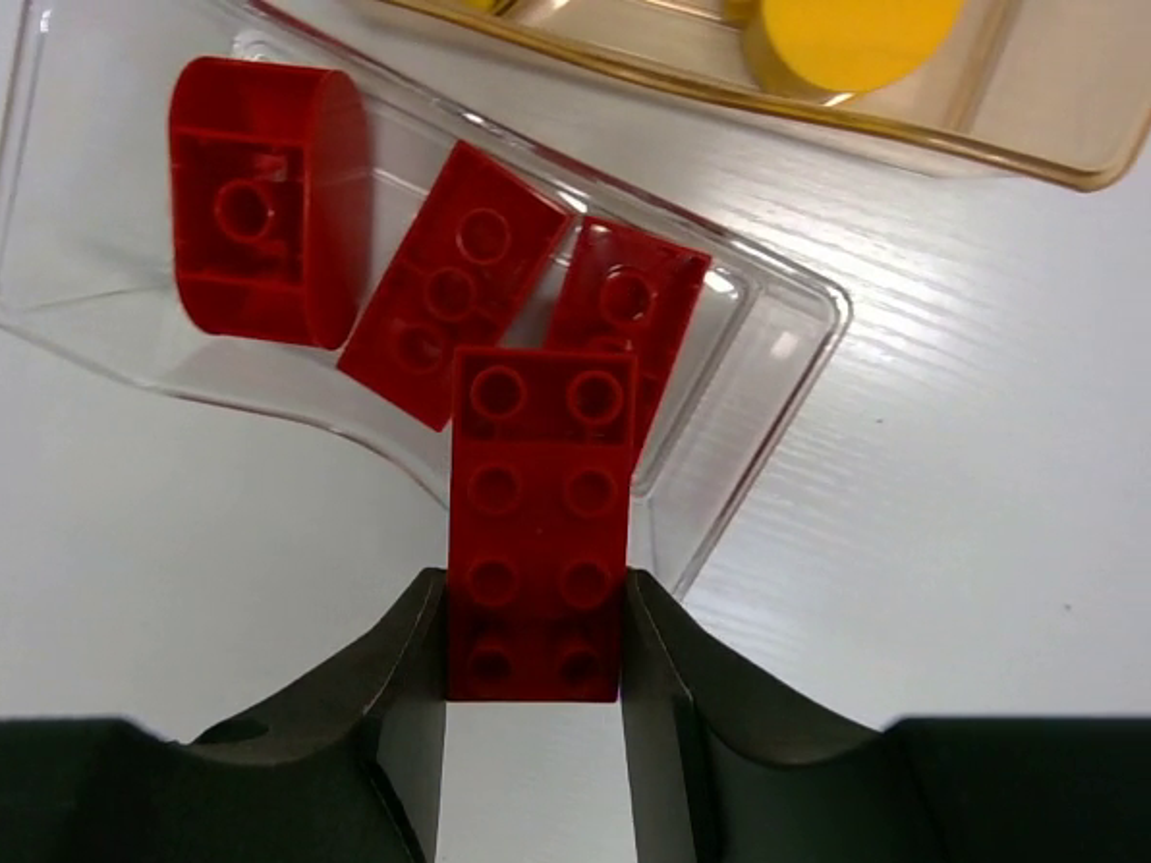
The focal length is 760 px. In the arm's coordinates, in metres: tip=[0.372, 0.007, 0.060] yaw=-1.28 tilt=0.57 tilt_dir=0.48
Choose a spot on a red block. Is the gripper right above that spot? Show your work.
Red block: at (271, 149)
Spot straight below the gripper: (534, 583)
Gap right in the picture ≈ -0.059 m
Gap up in the picture ≈ 0.082 m
Picture right, in the arm's axes = (cos(yaw), sin(yaw)) = (cos(-1.28), sin(-1.28)) = (0.287, -0.958)
Picture up, in the arm's axes = (-sin(yaw), cos(yaw)) = (0.958, 0.287)
Move = gap right * picture right + gap up * picture up = -0.059 * (0.287, -0.958) + 0.082 * (0.958, 0.287) = (0.062, 0.080) m
Goal = tip + move = (0.372, 0.007) + (0.062, 0.080) = (0.434, 0.087) m
Length of the move = sqrt(0.062^2 + 0.080^2) = 0.101 m
Lined up (within 0.02 m)? 0.101 >= 0.02, so no
